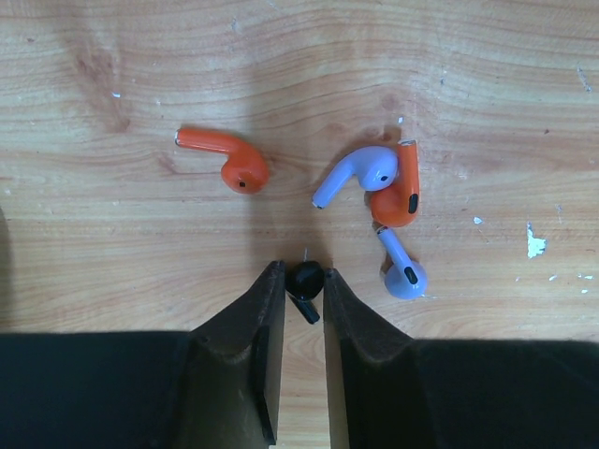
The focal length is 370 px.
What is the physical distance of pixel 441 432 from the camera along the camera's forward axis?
2.9 centimetres

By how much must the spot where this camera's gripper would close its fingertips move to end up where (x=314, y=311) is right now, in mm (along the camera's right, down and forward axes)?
(4, 17, 8)

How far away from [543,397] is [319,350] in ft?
0.50

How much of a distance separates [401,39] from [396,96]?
17mm

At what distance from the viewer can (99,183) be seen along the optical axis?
0.13 metres

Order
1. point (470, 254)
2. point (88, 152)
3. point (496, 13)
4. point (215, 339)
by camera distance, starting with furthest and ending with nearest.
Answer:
point (470, 254), point (88, 152), point (496, 13), point (215, 339)

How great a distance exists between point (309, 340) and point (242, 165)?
9.3 cm

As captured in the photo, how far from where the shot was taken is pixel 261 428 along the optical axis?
7.4 centimetres

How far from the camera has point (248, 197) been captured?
135 millimetres

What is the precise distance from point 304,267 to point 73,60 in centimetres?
10.4

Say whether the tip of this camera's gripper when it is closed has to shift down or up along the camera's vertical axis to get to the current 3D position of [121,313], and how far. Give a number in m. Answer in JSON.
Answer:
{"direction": "down", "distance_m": 0.020}

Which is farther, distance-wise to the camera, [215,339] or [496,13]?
[496,13]

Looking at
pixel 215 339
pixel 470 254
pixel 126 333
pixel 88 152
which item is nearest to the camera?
pixel 126 333

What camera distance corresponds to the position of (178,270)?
152mm

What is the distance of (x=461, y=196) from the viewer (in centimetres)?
13.5

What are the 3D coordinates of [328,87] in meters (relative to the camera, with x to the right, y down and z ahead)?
(0.007, -0.044, 0.116)

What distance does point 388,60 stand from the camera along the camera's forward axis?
112 mm

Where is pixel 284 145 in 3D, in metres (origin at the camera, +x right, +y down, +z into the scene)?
(-0.007, -0.028, 0.125)

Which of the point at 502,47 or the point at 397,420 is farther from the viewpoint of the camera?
the point at 502,47

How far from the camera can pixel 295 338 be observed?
171 millimetres

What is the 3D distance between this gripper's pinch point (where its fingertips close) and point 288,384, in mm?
74

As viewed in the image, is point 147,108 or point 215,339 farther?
point 147,108

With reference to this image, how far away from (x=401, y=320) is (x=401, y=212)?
62 millimetres

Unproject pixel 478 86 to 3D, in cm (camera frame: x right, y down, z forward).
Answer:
(5.5, -4.5, 11.5)

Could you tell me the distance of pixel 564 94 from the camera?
116 millimetres

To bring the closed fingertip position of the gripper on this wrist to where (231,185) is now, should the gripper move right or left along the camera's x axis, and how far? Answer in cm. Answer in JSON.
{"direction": "left", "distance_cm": 2.4}

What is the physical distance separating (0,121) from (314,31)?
10.8cm
